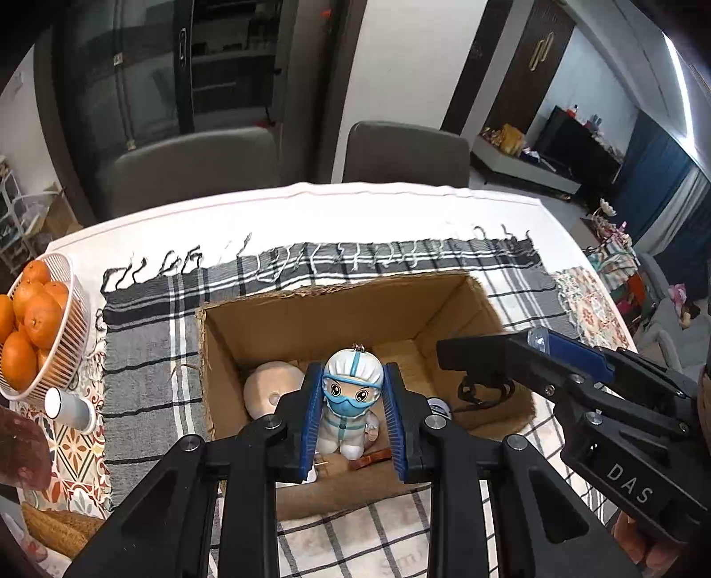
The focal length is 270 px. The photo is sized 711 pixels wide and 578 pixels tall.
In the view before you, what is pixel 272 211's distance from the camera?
1.473 ft

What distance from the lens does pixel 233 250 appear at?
388 millimetres

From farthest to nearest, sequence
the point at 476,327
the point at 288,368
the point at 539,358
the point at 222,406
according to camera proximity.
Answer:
the point at 288,368 > the point at 476,327 > the point at 222,406 > the point at 539,358

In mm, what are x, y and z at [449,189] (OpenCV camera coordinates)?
(239, -278, 602)

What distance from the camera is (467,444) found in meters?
0.07

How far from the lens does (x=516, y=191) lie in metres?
2.26

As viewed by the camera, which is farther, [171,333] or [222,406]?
[171,333]

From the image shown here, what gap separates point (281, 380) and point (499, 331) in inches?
8.11

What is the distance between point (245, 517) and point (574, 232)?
2.87 m

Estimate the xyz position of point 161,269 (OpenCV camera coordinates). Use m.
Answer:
(-0.292, -0.050, 0.342)

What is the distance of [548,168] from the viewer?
2.23 m

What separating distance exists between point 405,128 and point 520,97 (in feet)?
8.19

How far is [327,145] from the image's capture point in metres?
1.22

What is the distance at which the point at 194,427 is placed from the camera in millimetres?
245

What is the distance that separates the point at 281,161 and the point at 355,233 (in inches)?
52.14

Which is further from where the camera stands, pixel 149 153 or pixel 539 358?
pixel 149 153

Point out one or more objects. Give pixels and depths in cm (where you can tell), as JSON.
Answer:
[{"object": "open cardboard box", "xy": [449, 307], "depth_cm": 26.8}, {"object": "small white cylinder", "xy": [68, 407]}]

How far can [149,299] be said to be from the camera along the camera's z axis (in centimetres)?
31.4
